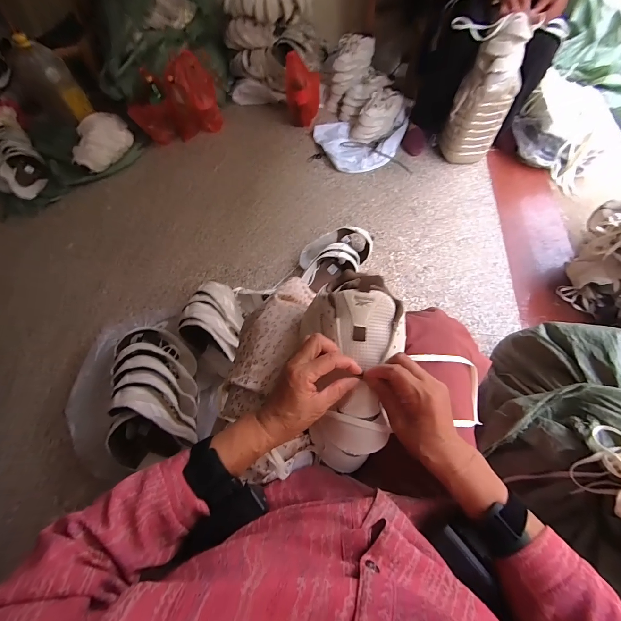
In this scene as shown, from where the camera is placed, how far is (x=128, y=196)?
1.243m

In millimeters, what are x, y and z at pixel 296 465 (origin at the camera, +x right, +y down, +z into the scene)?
(-18, 197, 382)

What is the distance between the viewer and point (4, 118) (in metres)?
1.316

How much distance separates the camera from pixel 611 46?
130.8cm

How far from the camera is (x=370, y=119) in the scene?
1322 millimetres

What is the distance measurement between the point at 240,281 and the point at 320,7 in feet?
5.306

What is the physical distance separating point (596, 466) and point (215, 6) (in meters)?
2.154

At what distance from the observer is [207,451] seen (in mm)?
314

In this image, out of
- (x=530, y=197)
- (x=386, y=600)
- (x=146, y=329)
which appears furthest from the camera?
(x=530, y=197)

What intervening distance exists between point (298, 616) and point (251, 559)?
5.6cm

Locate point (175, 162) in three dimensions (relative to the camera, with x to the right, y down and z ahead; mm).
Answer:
(-616, -677, 1382)

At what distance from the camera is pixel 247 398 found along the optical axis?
408 millimetres

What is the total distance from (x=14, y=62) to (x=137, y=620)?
221.1cm

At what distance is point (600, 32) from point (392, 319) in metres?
1.951

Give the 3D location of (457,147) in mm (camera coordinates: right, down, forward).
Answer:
(591, -657, 1218)

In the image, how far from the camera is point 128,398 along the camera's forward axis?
71.2 centimetres

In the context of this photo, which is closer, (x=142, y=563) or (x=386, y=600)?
(x=386, y=600)

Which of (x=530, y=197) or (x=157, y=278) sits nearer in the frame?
(x=157, y=278)

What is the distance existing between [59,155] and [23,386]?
121.8 cm

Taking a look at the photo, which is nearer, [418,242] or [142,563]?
[142,563]

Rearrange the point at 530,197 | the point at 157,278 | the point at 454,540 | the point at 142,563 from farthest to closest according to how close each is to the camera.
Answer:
1. the point at 530,197
2. the point at 157,278
3. the point at 454,540
4. the point at 142,563

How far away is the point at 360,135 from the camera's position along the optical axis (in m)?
1.369

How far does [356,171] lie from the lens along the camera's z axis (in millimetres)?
1288
